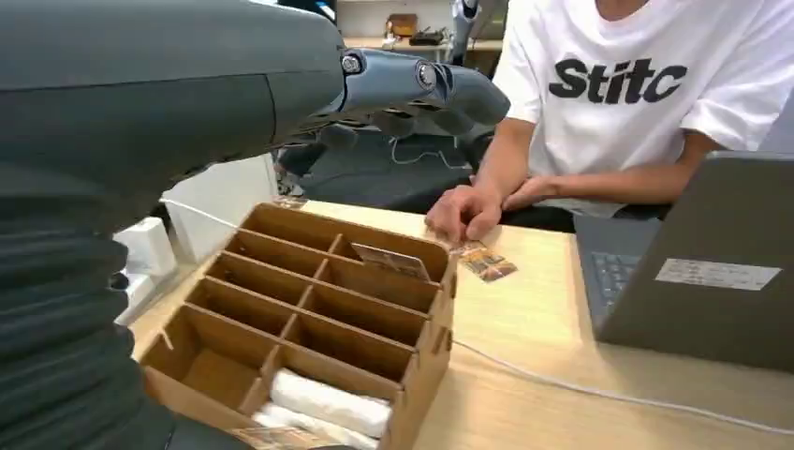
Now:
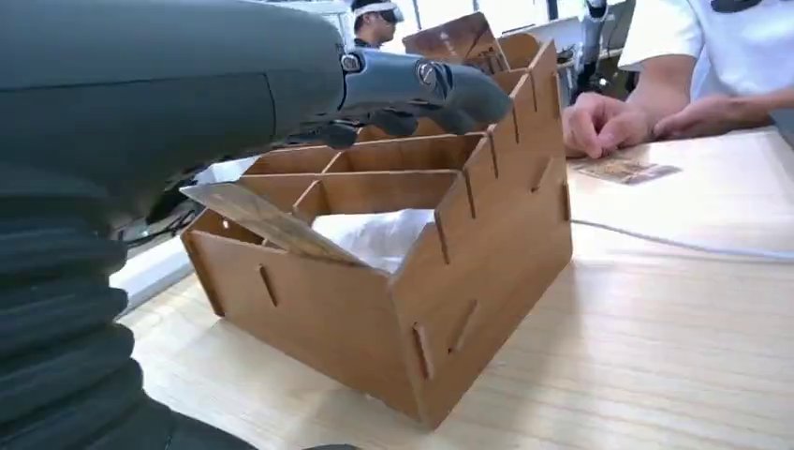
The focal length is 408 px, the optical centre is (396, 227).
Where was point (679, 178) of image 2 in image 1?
[515, 281]
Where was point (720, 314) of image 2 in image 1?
[526, 433]
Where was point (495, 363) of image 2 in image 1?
out of view
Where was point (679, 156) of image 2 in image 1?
[517, 251]
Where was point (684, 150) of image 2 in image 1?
[521, 247]
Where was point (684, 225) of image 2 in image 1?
[515, 339]
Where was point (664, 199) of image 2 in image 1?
[505, 305]
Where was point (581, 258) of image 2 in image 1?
[453, 368]
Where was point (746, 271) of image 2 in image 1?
[542, 392]
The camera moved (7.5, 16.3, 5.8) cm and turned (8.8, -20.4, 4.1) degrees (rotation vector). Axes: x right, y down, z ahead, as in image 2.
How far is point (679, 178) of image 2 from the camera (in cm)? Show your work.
Same point in image 1: (515, 281)
Lens distortion: small
Without the rotation = (515, 281) rotated by (-8.8, 20.4, -4.1) degrees = (716, 348)
Parallax in y = 348 - 178 = 170 px
Pixels from centre = 348 - 227 = 121 px
Depth = (focal length * move down - pixels from centre * move ahead) / parallax = (408 * 16.3 - 121 * 5.8) / 170 = (6650.4 - 701.8) / 170 = 5948.6 / 170 = 35.0 cm
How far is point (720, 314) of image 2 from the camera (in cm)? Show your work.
Same point in image 1: (526, 433)
Lens distortion: small
Without the rotation = (526, 433) rotated by (-8.8, 20.4, -4.1) degrees = (769, 562)
Parallax in y = 562 - 314 = 248 px
Pixels from centre = 562 - 227 = 335 px
Depth = (focal length * move down - pixels from centre * move ahead) / parallax = (408 * 16.3 - 335 * 5.8) / 248 = (6650.4 - 1943) / 248 = 4707.4 / 248 = 19.0 cm
